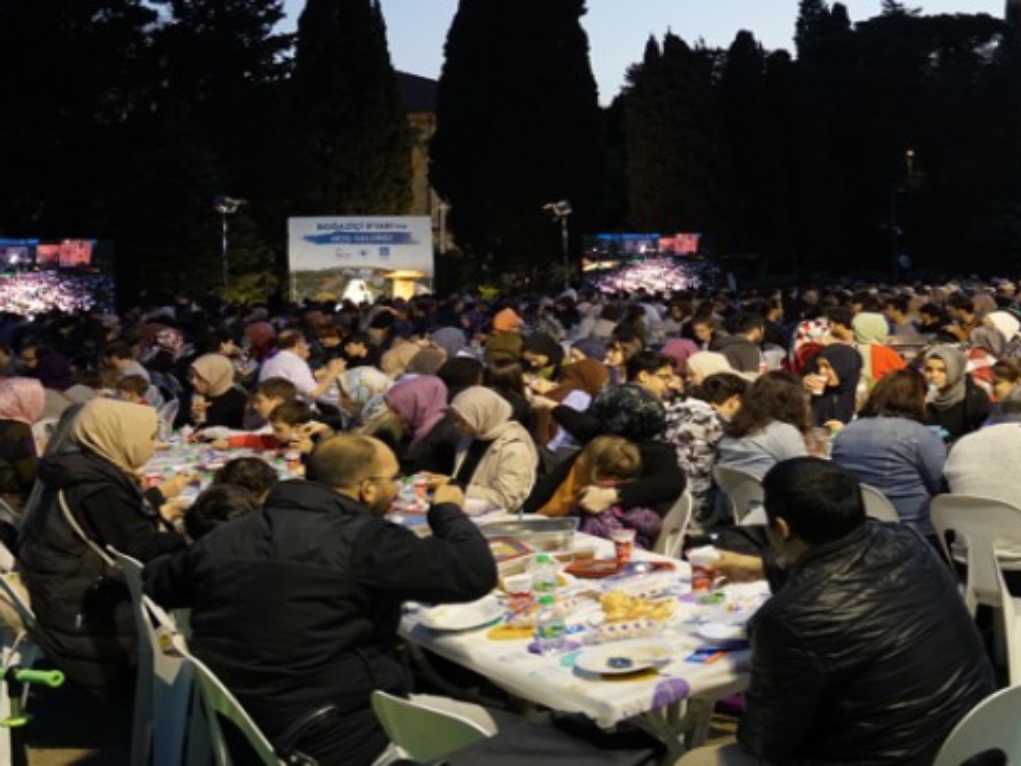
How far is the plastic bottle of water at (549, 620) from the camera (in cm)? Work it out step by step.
Opposite edges: (549, 587), (549, 652)
True size ~ 20.7 cm
Size in pixels = 652 - 587 = 65 px
Focal length ~ 1290 px
Depth = focal length * true size / size in pixels = 1290 * 20.7 / 65 = 410.8 cm
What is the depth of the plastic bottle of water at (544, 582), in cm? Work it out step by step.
Opposite edges: (543, 553), (546, 604)
True size ~ 18.6 cm
Size in pixels = sqrt((546 - 543)**2 + (604 - 553)**2) = 51 px
Depth = focal length * true size / size in pixels = 1290 * 18.6 / 51 = 470.5 cm
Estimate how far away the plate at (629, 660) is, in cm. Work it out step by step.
Opposite edges: (573, 664), (673, 653)
True size ~ 29.1 cm
Size in pixels = sqrt((673 - 573)**2 + (664 - 653)**2) = 101 px
Depth = focal length * true size / size in pixels = 1290 * 29.1 / 101 = 371.7 cm
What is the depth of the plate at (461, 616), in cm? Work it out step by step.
Opposite edges: (419, 623), (506, 608)
True size ~ 29.4 cm
Size in pixels = sqrt((506 - 419)**2 + (623 - 608)**2) = 88 px
Depth = focal length * true size / size in pixels = 1290 * 29.4 / 88 = 431.0 cm
